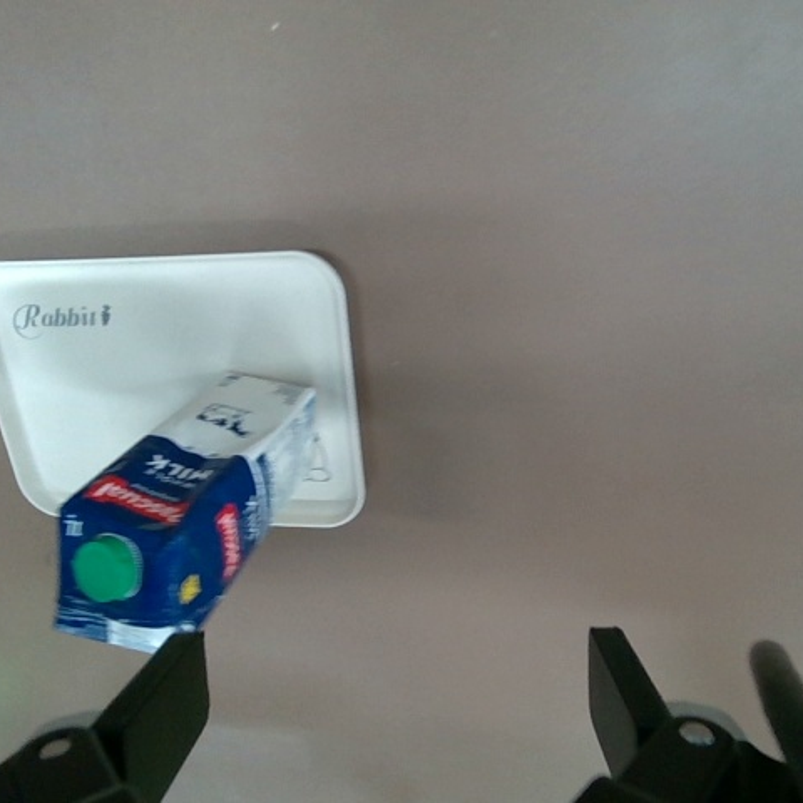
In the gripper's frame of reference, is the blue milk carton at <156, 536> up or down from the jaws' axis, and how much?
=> Move the gripper 0.9 in down.
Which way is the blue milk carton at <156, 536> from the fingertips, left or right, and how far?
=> Maybe 5.1 in left.
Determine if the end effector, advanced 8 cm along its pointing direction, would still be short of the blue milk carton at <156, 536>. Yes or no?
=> yes
